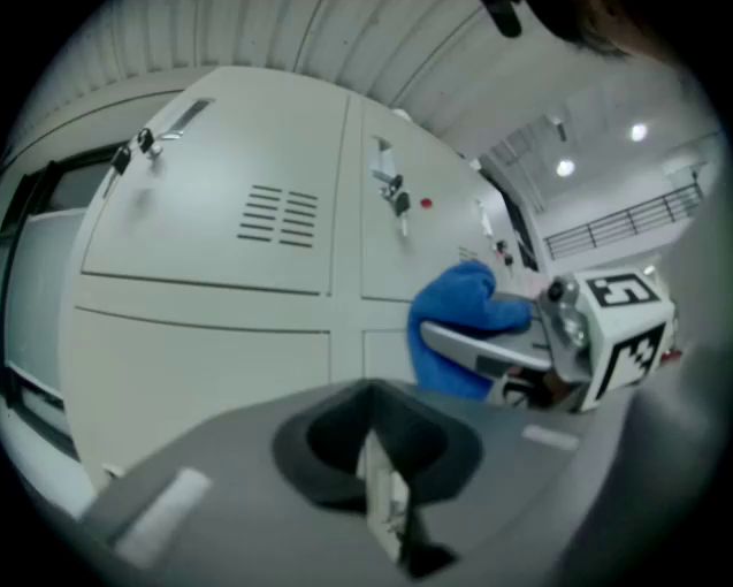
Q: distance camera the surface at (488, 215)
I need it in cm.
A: 37.6 cm.
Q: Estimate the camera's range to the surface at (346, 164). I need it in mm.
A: 191 mm.
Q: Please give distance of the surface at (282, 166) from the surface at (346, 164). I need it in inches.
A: 3.2 in.
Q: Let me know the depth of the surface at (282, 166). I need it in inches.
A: 5.9 in.
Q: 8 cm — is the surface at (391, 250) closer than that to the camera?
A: No.
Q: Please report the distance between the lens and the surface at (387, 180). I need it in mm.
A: 216 mm.
